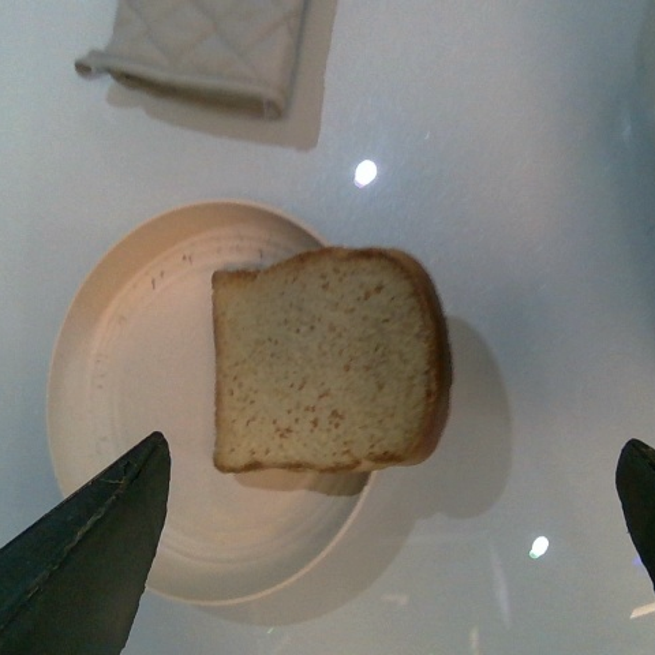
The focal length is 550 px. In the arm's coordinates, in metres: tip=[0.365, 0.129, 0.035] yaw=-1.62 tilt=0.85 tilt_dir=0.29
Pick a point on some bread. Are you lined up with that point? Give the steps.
Bread: at (335, 355)
Where the gripper would land if lowered straight down: (495, 474)
Gap right in the picture ~ -0.067 m
Gap up in the picture ~ 0.055 m
Picture right, in the arm's axes = (cos(yaw), sin(yaw)) = (cos(-1.62), sin(-1.62)) = (-0.049, -0.999)
Picture up, in the arm's axes = (-sin(yaw), cos(yaw)) = (0.999, -0.049)
Move = gap right * picture right + gap up * picture up = -0.067 * (-0.049, -0.999) + 0.055 * (0.999, -0.049) = (0.058, 0.064) m
New position = tip + move = (0.365, 0.129) + (0.058, 0.064) = (0.423, 0.193) m
Distance to move = sqrt(0.058**2 + 0.064**2) = 0.086 m
Lined up (within 0.02 m)? 0.086 >= 0.02, so no
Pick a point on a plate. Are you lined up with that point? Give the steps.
Plate: at (131, 375)
Where the gripper would land if lowered straight down: (495, 474)
Gap right in the picture ~ -0.219 m
Gap up in the picture ~ 0.058 m
Picture right, in the arm's axes = (cos(yaw), sin(yaw)) = (cos(-1.62), sin(-1.62)) = (-0.049, -0.999)
Picture up, in the arm's axes = (-sin(yaw), cos(yaw)) = (0.999, -0.049)
Move = gap right * picture right + gap up * picture up = -0.219 * (-0.049, -0.999) + 0.058 * (0.999, -0.049) = (0.069, 0.216) m
New position = tip + move = (0.365, 0.129) + (0.069, 0.216) = (0.434, 0.345) m
Distance to move = sqrt(0.069**2 + 0.216**2) = 0.227 m
Lined up (within 0.02 m)? 0.227 >= 0.02, so no
